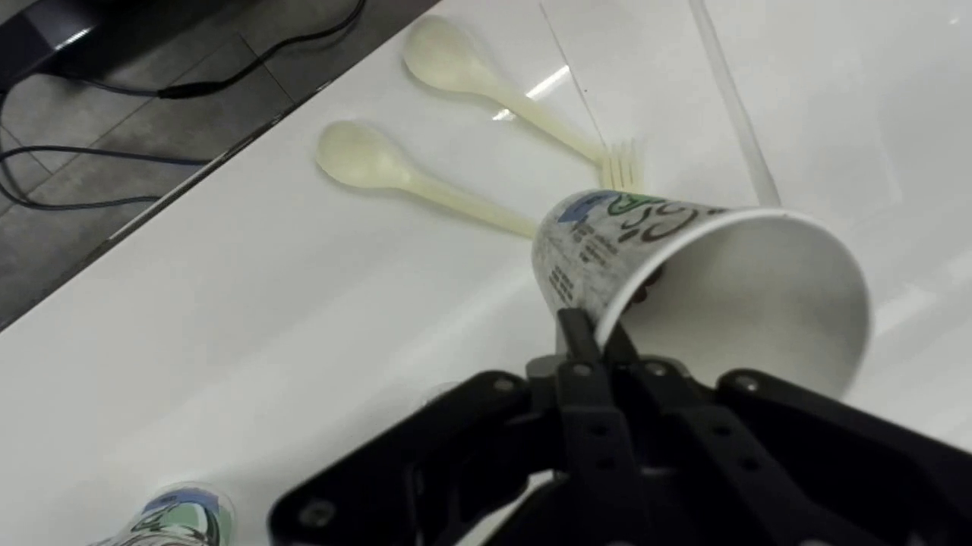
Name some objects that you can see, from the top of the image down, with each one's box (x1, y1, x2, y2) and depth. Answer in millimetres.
1. black cable: [52, 0, 367, 99], 1100 mm
2. pale yellow plastic spoon: [403, 16, 604, 165], 319 mm
3. black cable: [0, 93, 211, 212], 1121 mm
4. pale yellow plastic spoon: [316, 121, 536, 239], 329 mm

